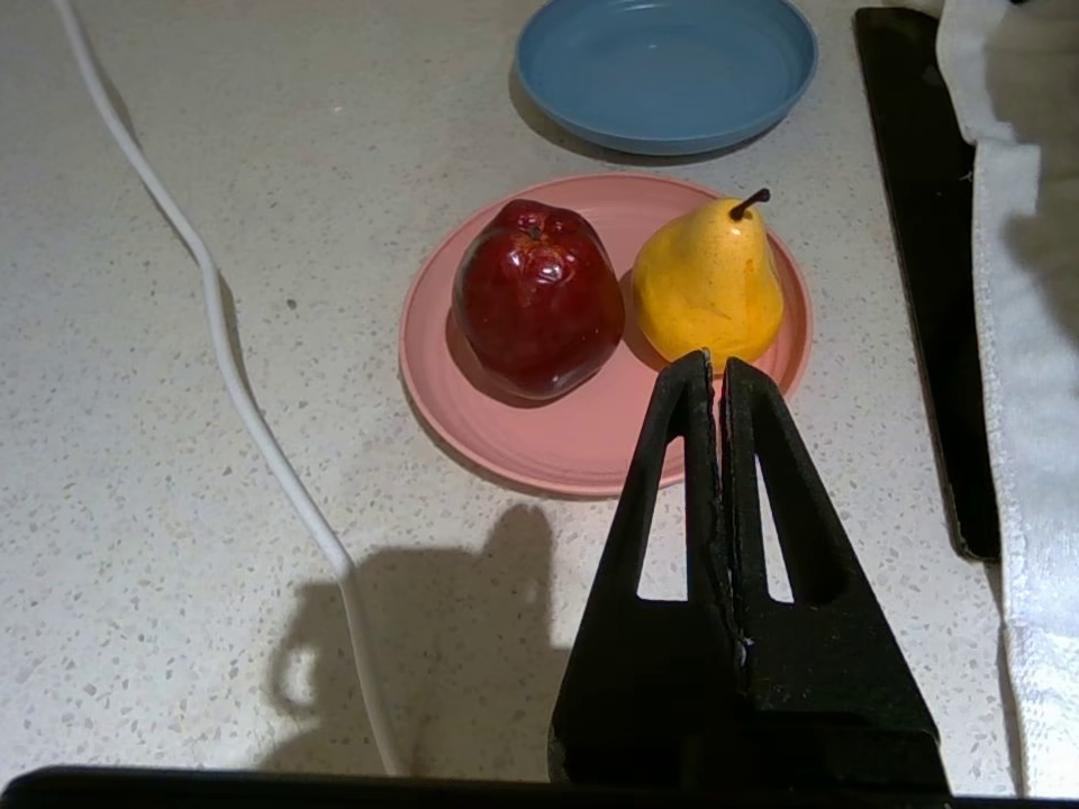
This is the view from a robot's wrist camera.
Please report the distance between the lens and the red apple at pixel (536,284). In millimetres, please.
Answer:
Estimated at 261 millimetres.
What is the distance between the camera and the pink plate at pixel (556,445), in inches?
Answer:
Depth: 11.9 inches.
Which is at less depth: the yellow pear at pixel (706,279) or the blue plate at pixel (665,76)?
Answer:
The yellow pear, by the look of it.
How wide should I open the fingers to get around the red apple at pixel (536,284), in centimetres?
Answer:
6.1 centimetres
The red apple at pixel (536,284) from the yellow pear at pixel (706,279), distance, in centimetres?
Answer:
The distance is about 6.5 centimetres.
